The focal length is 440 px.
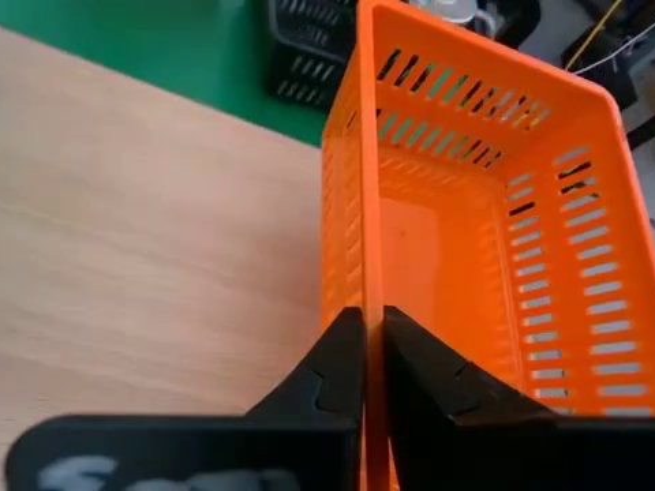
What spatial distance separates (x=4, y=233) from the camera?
15.3cm

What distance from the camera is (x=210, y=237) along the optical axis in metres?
0.185

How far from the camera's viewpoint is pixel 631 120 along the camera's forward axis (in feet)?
8.440

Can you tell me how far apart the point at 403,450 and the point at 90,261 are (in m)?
0.133

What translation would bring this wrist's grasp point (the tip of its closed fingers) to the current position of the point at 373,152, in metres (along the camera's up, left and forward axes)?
(0.045, -0.002, 0.011)

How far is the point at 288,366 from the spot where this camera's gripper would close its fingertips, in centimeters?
7.5

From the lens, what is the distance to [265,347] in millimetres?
174

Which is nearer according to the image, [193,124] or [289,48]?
[193,124]

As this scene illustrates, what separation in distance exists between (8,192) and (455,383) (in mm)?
169

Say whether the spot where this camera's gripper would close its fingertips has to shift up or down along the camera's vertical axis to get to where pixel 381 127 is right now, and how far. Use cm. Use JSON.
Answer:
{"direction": "up", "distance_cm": 6.8}

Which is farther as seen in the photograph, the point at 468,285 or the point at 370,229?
the point at 468,285

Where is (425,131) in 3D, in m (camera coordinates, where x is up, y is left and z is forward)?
(0.048, -0.041, 0.187)

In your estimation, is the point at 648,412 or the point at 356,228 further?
the point at 648,412

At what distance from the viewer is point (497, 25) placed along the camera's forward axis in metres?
0.488

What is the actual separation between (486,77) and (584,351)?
109 millimetres

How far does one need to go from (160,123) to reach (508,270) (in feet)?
0.558

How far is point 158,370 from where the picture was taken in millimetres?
154

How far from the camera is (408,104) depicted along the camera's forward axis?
0.175 meters

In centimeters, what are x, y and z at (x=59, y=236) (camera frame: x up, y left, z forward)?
(0.3, 9.8, 16.0)

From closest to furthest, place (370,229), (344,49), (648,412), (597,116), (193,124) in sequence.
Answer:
1. (370,229)
2. (648,412)
3. (597,116)
4. (193,124)
5. (344,49)

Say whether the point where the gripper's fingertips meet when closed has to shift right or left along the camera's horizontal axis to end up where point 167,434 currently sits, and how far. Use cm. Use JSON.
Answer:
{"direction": "left", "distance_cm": 2.3}

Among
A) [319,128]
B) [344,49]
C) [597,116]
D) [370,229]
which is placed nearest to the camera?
[370,229]

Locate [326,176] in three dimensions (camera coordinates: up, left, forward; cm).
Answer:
(2.5, 0.0, 16.2)

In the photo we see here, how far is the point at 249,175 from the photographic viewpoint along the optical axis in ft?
0.680

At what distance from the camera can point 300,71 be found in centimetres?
26.9

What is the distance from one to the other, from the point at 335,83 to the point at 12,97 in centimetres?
17.1

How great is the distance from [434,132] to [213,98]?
15.1 centimetres
